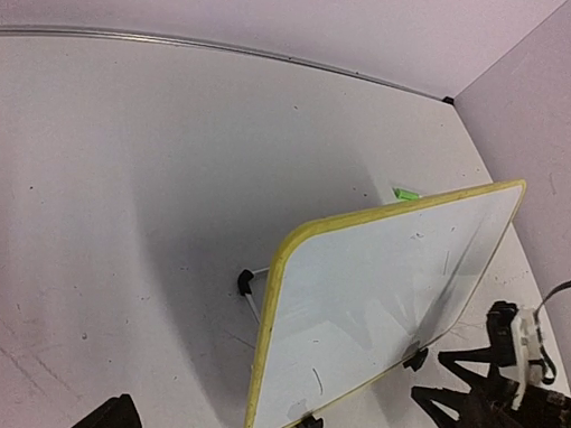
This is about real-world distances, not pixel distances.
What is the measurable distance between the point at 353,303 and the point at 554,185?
655mm

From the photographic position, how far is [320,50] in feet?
2.030

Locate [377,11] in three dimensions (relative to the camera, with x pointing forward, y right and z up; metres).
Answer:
(0.561, 0.150, 0.337)

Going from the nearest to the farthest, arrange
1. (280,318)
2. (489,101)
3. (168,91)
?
1. (280,318)
2. (168,91)
3. (489,101)

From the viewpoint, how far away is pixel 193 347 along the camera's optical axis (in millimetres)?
313

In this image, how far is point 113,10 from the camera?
43.8 centimetres

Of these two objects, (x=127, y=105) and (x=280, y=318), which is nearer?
(x=280, y=318)

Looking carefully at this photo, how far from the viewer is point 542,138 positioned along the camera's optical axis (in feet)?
2.165

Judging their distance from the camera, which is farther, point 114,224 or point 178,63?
point 178,63

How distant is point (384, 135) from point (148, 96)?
373 millimetres

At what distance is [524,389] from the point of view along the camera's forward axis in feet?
0.884

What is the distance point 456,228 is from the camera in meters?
0.273

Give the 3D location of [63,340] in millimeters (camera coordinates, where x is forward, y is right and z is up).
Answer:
(265, -183, -101)

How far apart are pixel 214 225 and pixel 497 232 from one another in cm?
28.8

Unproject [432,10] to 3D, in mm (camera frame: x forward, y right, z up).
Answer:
(575, 255, 361)

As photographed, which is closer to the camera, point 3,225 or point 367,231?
point 367,231

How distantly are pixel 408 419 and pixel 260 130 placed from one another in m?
0.391

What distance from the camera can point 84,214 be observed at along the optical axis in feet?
1.057

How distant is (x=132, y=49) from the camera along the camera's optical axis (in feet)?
1.447

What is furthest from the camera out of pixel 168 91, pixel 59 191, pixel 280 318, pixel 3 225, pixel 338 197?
pixel 338 197

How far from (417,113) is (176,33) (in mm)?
464

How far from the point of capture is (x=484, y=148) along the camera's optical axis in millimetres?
775

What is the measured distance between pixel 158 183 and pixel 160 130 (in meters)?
0.070
